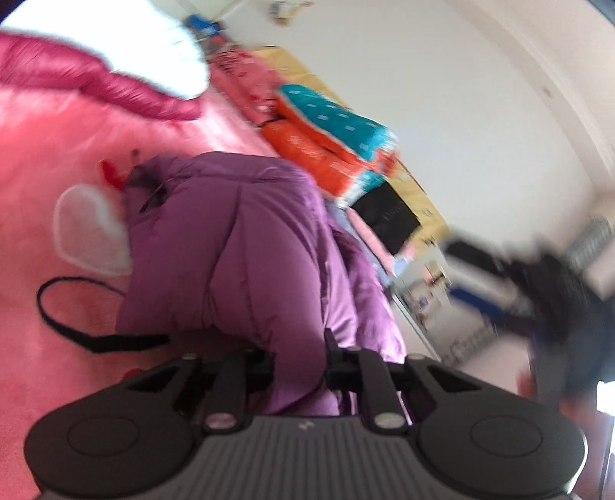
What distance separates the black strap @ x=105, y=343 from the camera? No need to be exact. approx. 5 inches
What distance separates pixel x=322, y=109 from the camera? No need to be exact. approx. 47 inches
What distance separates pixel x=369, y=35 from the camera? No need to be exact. approx. 61 inches
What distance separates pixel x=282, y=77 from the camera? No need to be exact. approx. 53 inches
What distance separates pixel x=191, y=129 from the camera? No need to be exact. approx. 20 inches
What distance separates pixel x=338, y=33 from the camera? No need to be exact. approx. 63 inches
